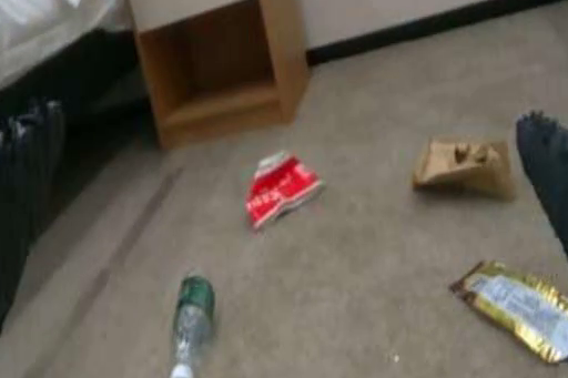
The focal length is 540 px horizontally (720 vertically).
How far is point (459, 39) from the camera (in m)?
1.57
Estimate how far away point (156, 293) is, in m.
1.00
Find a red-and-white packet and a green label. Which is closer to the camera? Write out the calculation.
Red-and-white packet: at (285, 182), depth ≈ 112.0 cm
Green label: at (196, 293), depth ≈ 83.9 cm
Depths: 83.9 < 112.0
Closer: green label
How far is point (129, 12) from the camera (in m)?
1.55
